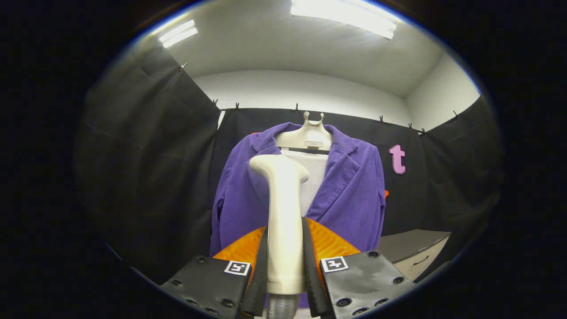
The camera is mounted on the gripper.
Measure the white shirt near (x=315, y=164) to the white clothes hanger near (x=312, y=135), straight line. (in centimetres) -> Approximately 10.8cm.
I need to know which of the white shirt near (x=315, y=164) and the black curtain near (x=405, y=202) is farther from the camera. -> The black curtain is further.
